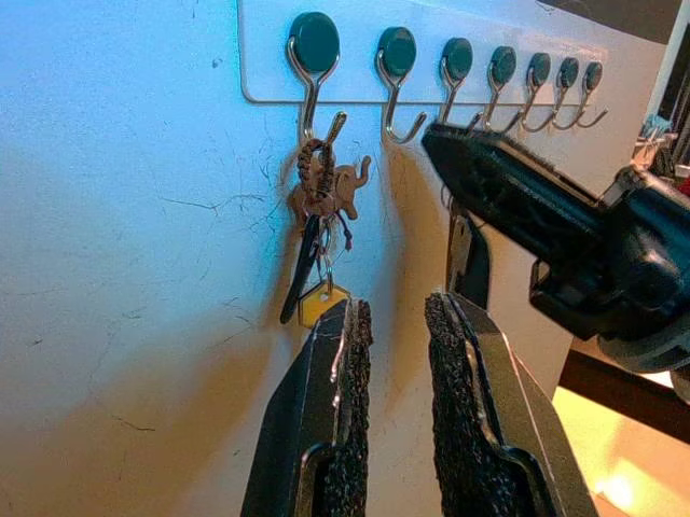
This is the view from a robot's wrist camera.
**Question:** What distance is pixel 548,53 from the camera at, in centimeters? Roughly is fine.
**Answer:** 25 centimetres

**Question:** What distance is pixel 152,255 from the camera at, in centimeters? Roughly is fine.
**Answer:** 14 centimetres

**Question:** What distance is pixel 38,354 from the camera at, in centimeters? Roughly is fine.
**Answer:** 12 centimetres

**Question:** What distance is pixel 45,93 from the camera at, in centimeters? Roughly is fine.
**Answer:** 10 centimetres

**Question:** What distance is pixel 507,445 from the camera at, in centimeters? Roughly is fine.
**Answer:** 6 centimetres

**Question:** What distance is pixel 294,167 from the camera at, in centimeters? Roughly is fine.
**Answer:** 16 centimetres

